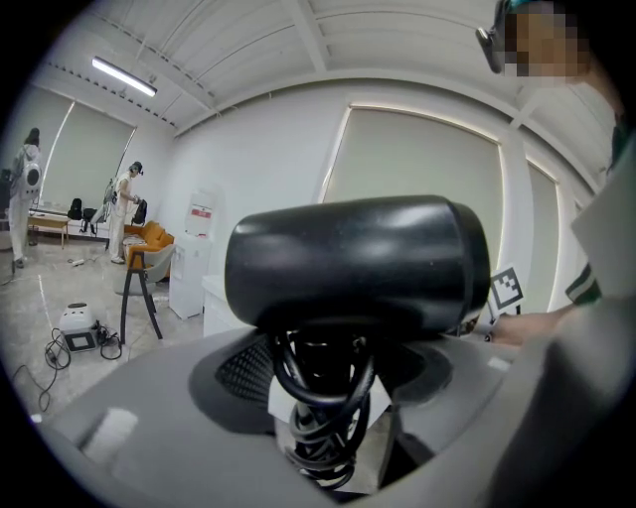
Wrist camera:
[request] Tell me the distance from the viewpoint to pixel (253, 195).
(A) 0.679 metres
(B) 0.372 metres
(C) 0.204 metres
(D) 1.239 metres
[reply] D
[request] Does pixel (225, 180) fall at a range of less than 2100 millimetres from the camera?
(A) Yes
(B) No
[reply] A
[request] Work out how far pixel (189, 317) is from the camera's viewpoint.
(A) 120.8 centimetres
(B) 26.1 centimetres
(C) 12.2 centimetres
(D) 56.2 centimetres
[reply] A
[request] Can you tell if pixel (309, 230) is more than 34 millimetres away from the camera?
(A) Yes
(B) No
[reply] A
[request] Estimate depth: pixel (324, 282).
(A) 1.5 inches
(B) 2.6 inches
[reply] B
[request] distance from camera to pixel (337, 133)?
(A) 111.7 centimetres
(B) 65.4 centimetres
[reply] A
